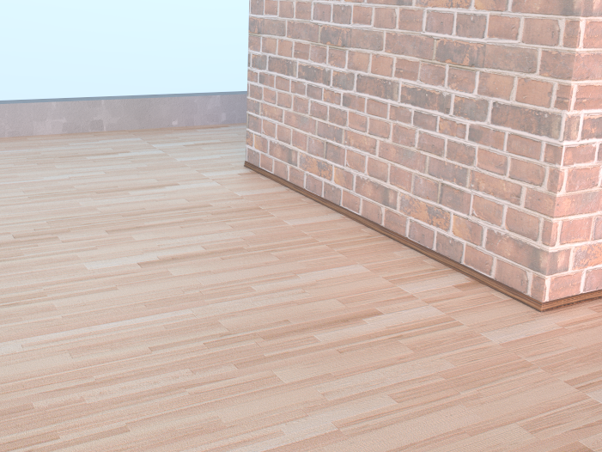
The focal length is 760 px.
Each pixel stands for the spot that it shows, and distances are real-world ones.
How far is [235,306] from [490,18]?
82cm

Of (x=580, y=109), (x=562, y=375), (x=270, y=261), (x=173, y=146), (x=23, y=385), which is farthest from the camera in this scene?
(x=173, y=146)

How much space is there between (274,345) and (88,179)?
1328 millimetres

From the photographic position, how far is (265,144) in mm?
2621

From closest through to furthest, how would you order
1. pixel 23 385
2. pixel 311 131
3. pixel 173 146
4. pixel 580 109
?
pixel 23 385
pixel 580 109
pixel 311 131
pixel 173 146

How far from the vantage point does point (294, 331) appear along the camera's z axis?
1480 mm

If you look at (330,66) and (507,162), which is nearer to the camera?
(507,162)

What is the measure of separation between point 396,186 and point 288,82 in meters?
0.63

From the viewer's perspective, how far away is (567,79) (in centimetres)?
149

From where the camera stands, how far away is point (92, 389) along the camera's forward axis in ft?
4.07

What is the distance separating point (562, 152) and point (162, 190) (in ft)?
4.29

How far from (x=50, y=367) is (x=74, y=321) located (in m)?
0.18

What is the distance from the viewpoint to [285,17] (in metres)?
2.40

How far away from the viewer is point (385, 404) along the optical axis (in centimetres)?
124

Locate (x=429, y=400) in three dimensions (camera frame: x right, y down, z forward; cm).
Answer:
(21, 28, 126)

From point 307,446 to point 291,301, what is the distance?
525 millimetres

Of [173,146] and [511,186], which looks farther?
[173,146]

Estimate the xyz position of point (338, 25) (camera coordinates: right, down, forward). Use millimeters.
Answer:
(107, -571, 2148)

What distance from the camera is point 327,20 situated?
7.20 ft

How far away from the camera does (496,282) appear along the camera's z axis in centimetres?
173

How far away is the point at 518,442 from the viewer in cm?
116

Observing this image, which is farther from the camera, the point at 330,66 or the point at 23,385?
the point at 330,66

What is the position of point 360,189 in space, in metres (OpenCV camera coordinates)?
(0.17, -0.10, 2.16)
